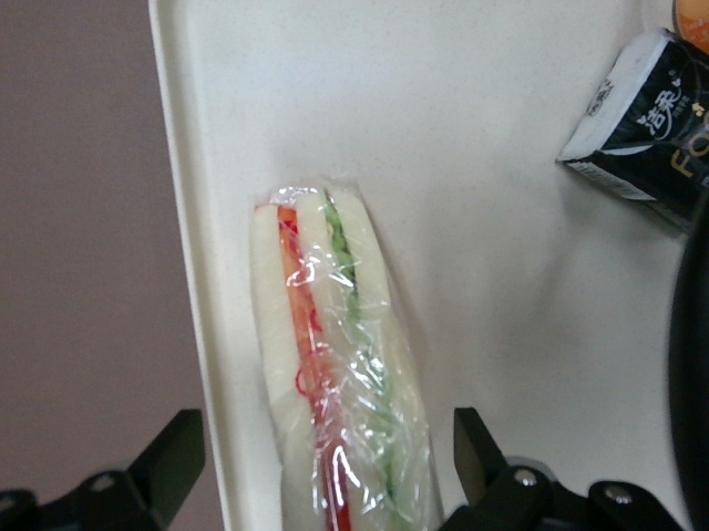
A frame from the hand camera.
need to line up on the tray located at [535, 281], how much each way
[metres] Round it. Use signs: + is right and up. [0.09, 0.04]
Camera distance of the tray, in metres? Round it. 0.19
